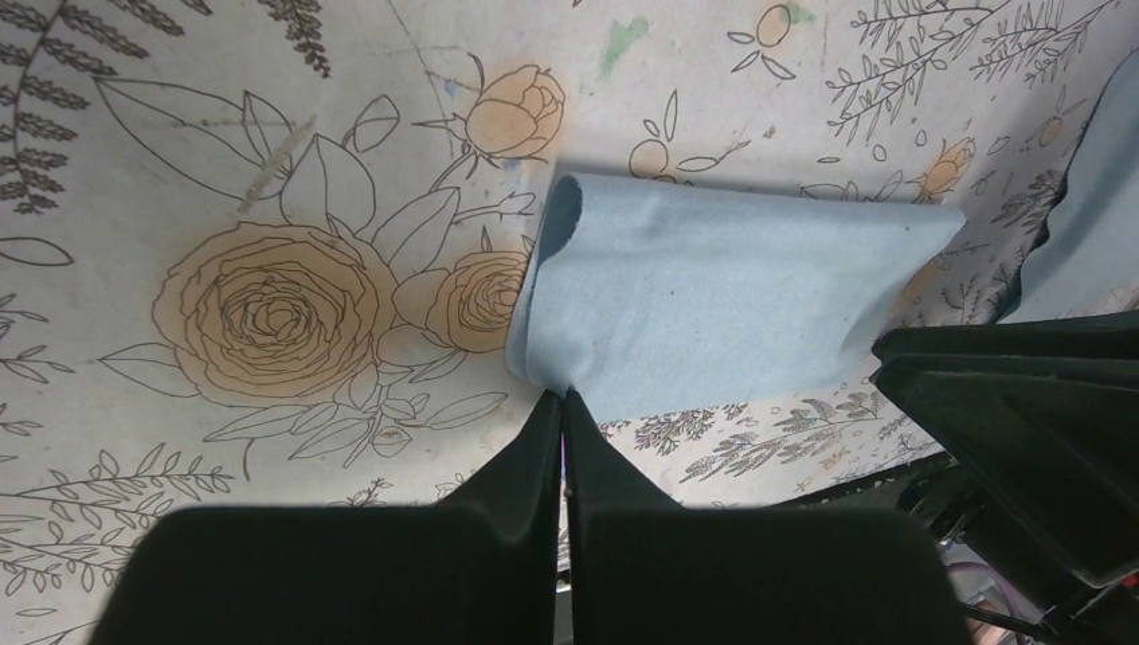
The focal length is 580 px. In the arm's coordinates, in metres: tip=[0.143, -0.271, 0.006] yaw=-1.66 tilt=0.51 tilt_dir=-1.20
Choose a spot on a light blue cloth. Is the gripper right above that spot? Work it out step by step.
Light blue cloth: pixel (705, 298)
Going straight down, the gripper lands at: (559, 394)
Offset right in the picture ≈ 0.042 m
Offset up in the picture ≈ 0.020 m
Picture right, in the arm's axes = (cos(yaw), sin(yaw)) = (cos(-1.66), sin(-1.66)) = (-0.089, -0.996)
Picture up, in the arm's axes = (-sin(yaw), cos(yaw)) = (0.996, -0.089)
Move = offset right × picture right + offset up × picture up = 0.042 × (-0.089, -0.996) + 0.020 × (0.996, -0.089) = (0.016, -0.044) m
New position = tip + move = (0.143, -0.271) + (0.016, -0.044) = (0.159, -0.315) m
Length of the move = √(0.016² + (-0.044)²) = 0.047 m
Lined up (within 0.02 m)? 0.047 ≥ 0.02, so no
